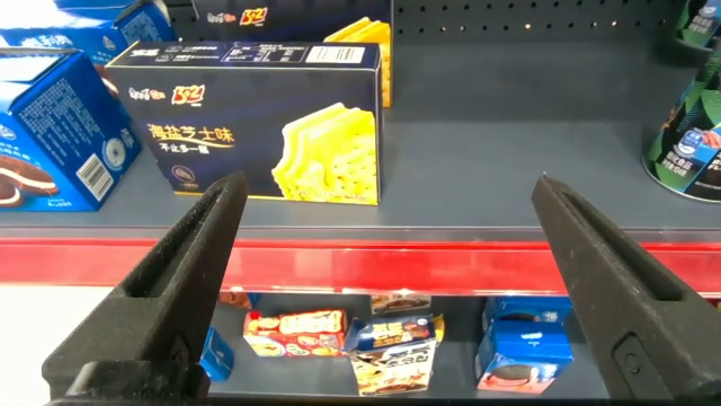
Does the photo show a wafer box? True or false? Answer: True
